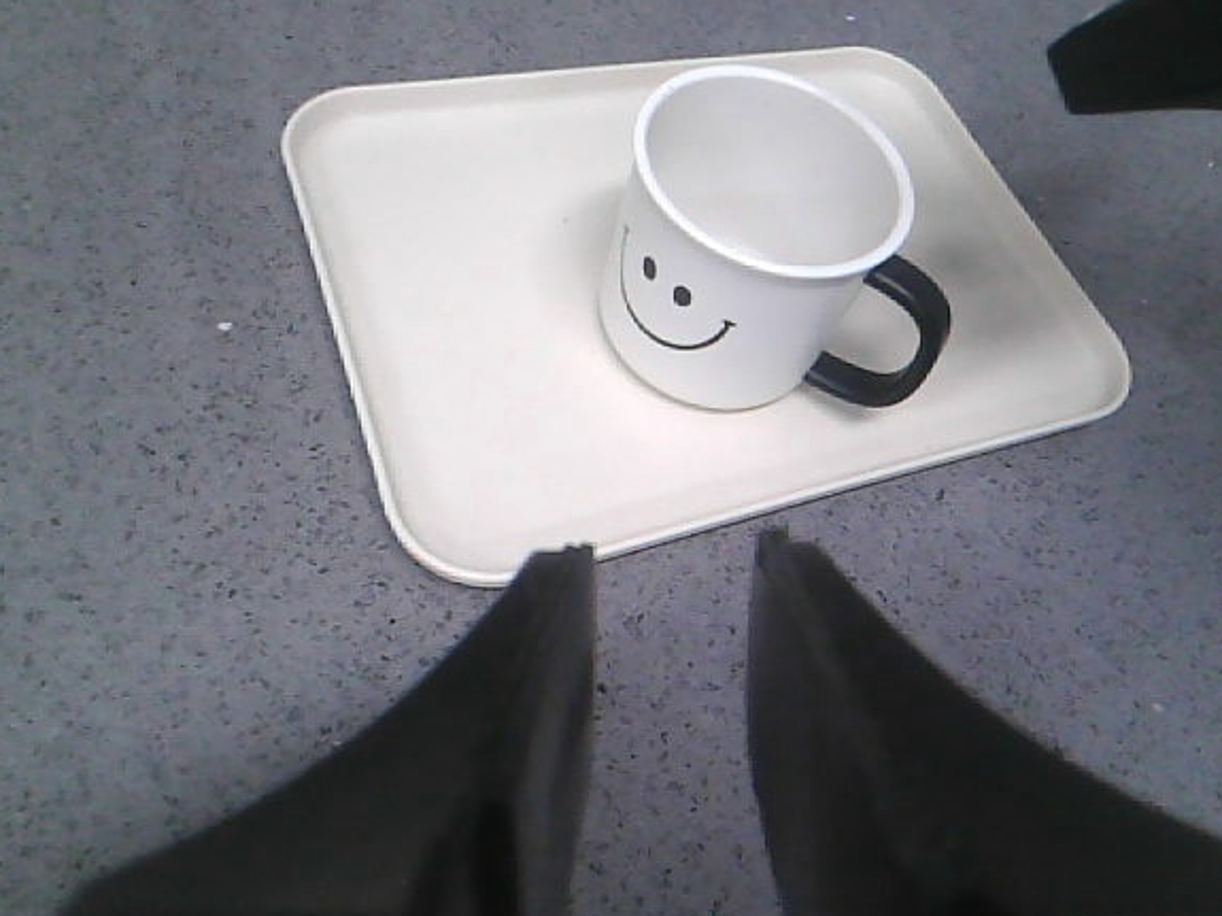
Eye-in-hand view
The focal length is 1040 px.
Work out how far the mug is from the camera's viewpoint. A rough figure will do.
39 cm

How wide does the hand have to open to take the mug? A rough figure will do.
9 cm

